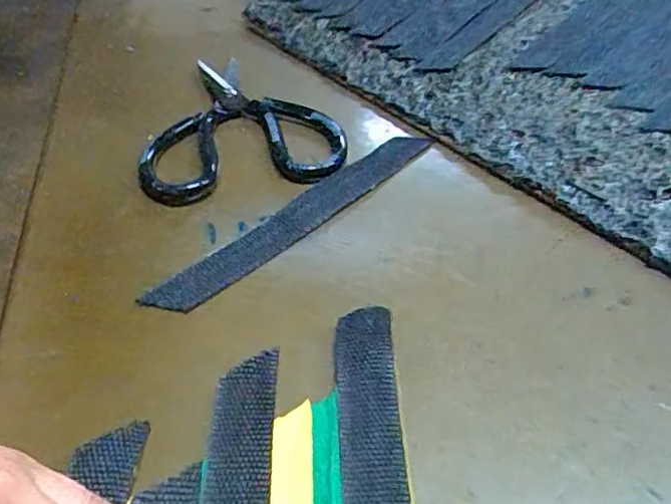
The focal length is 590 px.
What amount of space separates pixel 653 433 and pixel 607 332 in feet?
0.171

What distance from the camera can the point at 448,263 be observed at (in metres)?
0.309

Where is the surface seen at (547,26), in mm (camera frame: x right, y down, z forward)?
(151, -161, 421)

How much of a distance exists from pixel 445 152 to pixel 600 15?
0.484ft

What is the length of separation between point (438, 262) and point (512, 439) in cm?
10.4

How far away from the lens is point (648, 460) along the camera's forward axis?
0.750 feet

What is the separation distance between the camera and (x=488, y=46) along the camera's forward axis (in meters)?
0.430

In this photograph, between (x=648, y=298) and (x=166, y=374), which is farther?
(x=166, y=374)

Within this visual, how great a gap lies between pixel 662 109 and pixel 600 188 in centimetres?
6.7

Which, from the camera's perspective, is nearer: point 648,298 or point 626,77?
point 648,298

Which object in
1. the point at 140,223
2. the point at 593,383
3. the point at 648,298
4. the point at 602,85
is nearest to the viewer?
the point at 593,383

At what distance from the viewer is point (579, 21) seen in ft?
1.345

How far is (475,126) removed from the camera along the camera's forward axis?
1.272 feet

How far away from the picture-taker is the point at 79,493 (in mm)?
198

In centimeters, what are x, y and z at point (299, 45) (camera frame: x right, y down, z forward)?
(-3.0, -17.3, 49.6)

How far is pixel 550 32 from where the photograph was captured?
0.415 meters

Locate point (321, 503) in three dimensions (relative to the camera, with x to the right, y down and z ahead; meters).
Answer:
(-0.005, 0.093, 0.218)

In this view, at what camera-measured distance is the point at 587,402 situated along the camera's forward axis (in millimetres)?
245

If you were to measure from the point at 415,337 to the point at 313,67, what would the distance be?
288 mm

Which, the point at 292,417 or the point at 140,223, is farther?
the point at 140,223

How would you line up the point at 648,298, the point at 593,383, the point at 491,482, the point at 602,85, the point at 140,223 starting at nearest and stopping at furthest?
the point at 491,482 → the point at 593,383 → the point at 648,298 → the point at 140,223 → the point at 602,85

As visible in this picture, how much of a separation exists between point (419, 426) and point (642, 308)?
13.1 centimetres

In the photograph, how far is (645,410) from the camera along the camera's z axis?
0.799ft
